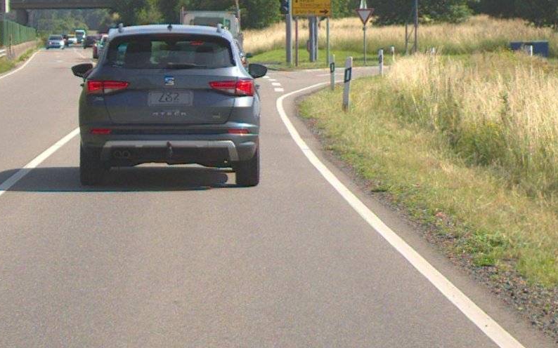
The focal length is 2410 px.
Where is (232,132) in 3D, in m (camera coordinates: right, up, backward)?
(-0.44, 0.39, -22.82)

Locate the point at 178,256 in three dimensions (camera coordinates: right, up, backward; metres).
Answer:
(-0.68, -0.56, -16.31)

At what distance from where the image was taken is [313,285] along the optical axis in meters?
14.6

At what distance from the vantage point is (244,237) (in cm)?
1791

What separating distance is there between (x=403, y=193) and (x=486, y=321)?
10.1m

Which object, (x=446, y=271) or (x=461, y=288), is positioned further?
(x=446, y=271)

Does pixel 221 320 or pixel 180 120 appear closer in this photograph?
pixel 221 320

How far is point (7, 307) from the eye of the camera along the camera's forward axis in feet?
43.1

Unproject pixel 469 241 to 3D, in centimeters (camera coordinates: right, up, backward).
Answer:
(141, -49, -1785)

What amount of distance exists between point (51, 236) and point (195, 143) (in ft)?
16.5

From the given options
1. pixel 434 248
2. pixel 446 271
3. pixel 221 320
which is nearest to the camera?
pixel 221 320

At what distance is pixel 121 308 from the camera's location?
42.9 feet

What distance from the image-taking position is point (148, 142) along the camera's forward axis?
22.6 metres

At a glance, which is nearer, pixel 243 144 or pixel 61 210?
pixel 61 210

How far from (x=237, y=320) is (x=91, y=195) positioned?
9582 millimetres

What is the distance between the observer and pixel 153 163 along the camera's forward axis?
23.3 metres

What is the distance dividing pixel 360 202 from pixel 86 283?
7.25m

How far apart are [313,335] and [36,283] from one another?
2842 mm

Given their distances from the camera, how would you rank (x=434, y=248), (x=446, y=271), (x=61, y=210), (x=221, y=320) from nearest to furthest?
(x=221, y=320) → (x=446, y=271) → (x=434, y=248) → (x=61, y=210)

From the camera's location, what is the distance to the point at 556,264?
15337 mm

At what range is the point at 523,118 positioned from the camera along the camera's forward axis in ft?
95.7

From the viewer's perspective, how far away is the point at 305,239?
17.6 meters

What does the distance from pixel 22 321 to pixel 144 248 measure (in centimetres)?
424
